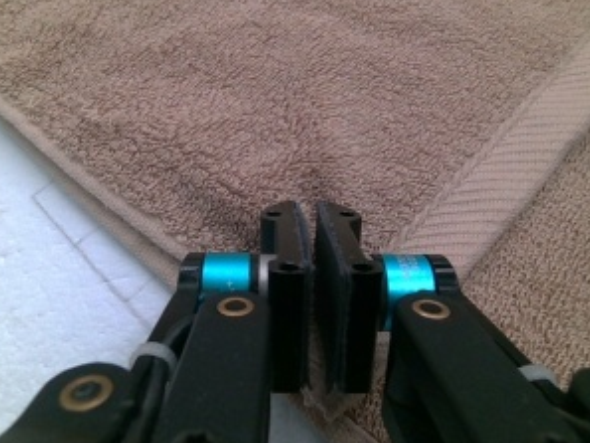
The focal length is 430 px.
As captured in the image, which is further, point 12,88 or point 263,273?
point 12,88

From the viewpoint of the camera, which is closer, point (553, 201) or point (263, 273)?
point (263, 273)

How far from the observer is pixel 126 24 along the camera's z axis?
163 millimetres

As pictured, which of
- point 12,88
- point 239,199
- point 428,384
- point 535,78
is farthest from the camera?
point 535,78

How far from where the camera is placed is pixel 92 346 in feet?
0.345

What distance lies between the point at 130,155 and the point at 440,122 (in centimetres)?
9.6

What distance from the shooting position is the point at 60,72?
0.146 m

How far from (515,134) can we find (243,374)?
0.120 m

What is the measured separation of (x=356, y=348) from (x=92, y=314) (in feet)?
0.231

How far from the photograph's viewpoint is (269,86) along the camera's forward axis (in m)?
0.147

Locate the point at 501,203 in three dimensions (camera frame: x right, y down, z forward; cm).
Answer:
(5.4, -0.5, 11.6)

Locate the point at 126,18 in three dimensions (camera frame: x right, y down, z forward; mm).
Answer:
(-67, -80, 165)

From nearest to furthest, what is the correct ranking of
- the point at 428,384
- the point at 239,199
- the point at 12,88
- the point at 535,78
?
1. the point at 428,384
2. the point at 239,199
3. the point at 12,88
4. the point at 535,78

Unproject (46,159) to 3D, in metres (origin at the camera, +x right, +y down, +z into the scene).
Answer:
(-0.076, -0.019, 0.125)

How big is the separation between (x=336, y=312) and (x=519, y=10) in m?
0.167

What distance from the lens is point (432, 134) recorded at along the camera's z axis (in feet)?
0.448

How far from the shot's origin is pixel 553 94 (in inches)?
6.08

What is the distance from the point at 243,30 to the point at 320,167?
7.7cm

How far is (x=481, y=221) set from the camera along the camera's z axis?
0.111 meters

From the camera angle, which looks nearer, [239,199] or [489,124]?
[239,199]

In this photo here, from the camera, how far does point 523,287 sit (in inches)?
4.03

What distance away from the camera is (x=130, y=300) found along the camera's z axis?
111mm

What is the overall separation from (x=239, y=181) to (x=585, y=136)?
4.42 inches
